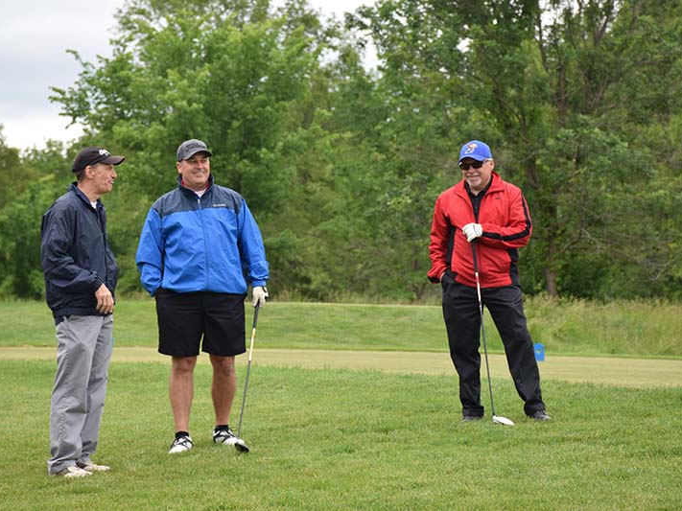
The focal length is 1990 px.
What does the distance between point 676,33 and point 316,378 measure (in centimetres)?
3365

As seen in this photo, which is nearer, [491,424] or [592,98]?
[491,424]

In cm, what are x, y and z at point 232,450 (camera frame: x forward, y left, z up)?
(1319, 72, -129)

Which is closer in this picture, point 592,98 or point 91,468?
point 91,468

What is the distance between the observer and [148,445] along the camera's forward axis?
14.1 m

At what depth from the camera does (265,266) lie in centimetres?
1396

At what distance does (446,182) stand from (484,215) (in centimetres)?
4673

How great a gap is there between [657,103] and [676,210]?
300 cm

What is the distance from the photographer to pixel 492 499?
9778mm

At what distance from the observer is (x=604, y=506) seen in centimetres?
936

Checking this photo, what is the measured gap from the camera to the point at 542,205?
58207mm

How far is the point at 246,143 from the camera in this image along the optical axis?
194 ft

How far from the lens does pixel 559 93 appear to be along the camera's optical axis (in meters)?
56.7

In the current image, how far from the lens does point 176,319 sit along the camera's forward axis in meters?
13.4

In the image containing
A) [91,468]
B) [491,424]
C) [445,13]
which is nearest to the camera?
[91,468]

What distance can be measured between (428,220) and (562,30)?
6661 mm

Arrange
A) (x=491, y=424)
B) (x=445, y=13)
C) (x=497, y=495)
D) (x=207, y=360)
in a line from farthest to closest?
(x=445, y=13), (x=207, y=360), (x=491, y=424), (x=497, y=495)

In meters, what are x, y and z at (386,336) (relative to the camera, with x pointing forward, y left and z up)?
(36.86, -0.84, -1.50)

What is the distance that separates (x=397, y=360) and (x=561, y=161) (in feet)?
90.8

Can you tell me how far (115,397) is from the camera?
19888 millimetres

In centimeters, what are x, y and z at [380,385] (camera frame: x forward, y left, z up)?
(1991, -39, -131)

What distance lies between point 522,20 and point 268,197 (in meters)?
9.25

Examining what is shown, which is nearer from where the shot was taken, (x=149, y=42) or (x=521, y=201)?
(x=521, y=201)
